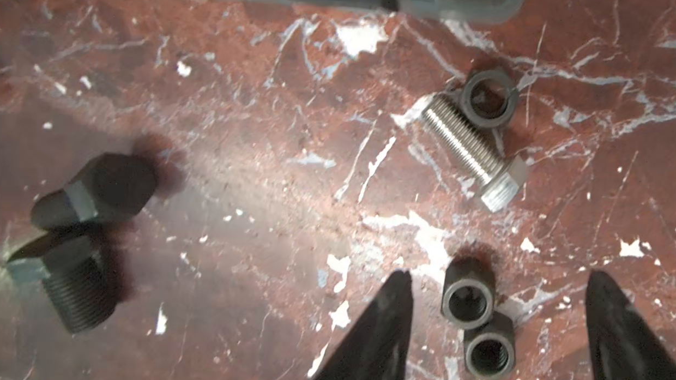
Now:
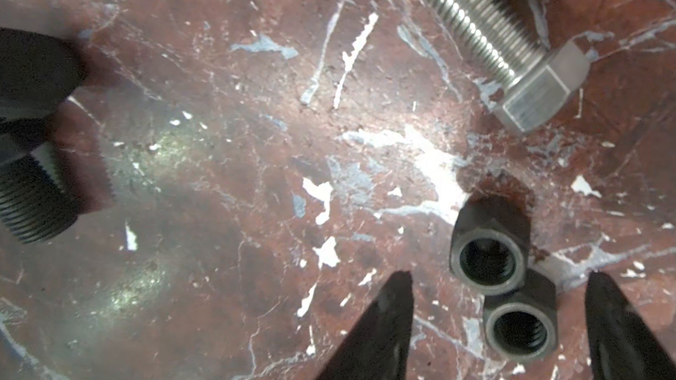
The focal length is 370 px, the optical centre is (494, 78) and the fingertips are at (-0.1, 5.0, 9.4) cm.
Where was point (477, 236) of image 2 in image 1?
[461, 285]
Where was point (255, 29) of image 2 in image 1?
[306, 148]
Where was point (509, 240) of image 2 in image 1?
[483, 285]
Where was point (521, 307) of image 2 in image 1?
[491, 336]
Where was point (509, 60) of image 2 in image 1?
[484, 168]
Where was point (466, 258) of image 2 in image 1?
[453, 303]
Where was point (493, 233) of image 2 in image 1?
[472, 281]
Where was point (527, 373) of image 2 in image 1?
out of view
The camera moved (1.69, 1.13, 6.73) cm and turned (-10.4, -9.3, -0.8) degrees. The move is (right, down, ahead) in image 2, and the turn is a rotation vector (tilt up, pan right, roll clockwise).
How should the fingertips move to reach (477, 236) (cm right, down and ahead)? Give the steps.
Match in image 1: (461, 285)
Lens distortion: small
With the camera's turn undone = (461, 285) rotated by (10.4, 9.3, 0.8) degrees = (519, 204)
Shift in x = 519 - 477 = 42 px
Pixels from centre = 519 - 494 = 25 px
Depth = (focal length * move right - pixels from centre * move ahead) / shift = (370 * 1.69 - 25 * 6.73) / 42 = (625.3 - 168.25) / 42 = 457.05 / 42 = 10.9 cm
Right of the camera ≈ -0.5 cm
Down from the camera ≈ 4.4 cm
From the fingertips = (right, down, depth) - fingertips = (-0.5, 4.4, 10.9) - (-0.1, 5.0, 9.4) = (-0.4, -0.6, 1.5) cm
Would closing now pinch that exact spot? no
